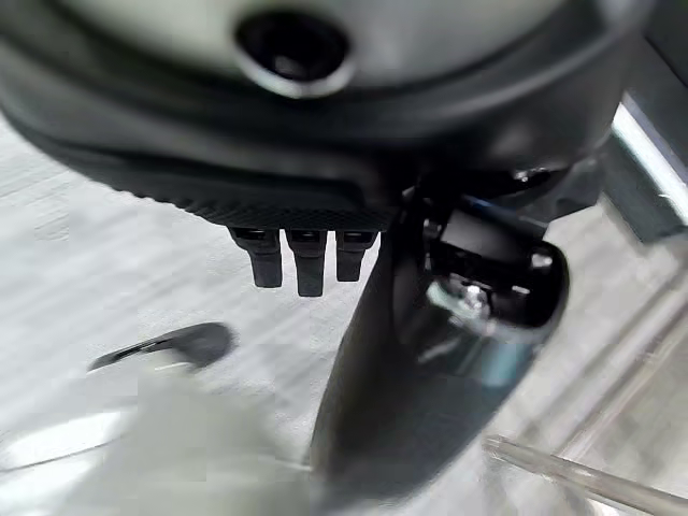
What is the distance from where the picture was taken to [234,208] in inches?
2.89

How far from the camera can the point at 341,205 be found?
0.07 meters

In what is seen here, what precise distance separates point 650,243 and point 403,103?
1.03 meters

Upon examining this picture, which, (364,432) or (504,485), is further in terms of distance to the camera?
(504,485)

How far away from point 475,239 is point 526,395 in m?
0.72

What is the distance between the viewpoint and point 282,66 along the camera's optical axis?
4.7 cm

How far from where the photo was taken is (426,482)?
78 mm

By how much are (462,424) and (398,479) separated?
2.5 cm

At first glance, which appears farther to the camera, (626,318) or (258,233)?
(626,318)

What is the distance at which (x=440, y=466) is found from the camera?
0.07 meters

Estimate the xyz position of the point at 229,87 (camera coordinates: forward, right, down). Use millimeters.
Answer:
(48, -19, -27)

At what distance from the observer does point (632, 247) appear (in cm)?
78.5

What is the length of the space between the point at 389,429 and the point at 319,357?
1.730ft

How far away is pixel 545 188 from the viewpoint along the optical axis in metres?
0.06

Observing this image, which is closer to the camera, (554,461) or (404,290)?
(404,290)

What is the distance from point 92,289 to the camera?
1.760 ft

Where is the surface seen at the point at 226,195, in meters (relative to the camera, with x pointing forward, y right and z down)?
(0.068, -0.028, -0.016)

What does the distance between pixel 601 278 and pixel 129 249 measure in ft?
3.20

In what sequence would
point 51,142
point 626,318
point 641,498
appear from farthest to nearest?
point 626,318 → point 641,498 → point 51,142

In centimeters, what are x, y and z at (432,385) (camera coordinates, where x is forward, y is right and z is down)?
(6.1, 1.4, 2.1)

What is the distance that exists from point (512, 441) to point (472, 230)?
2.361ft

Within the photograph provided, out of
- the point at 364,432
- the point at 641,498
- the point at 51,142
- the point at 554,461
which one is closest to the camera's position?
the point at 51,142

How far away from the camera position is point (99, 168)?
6.0 centimetres
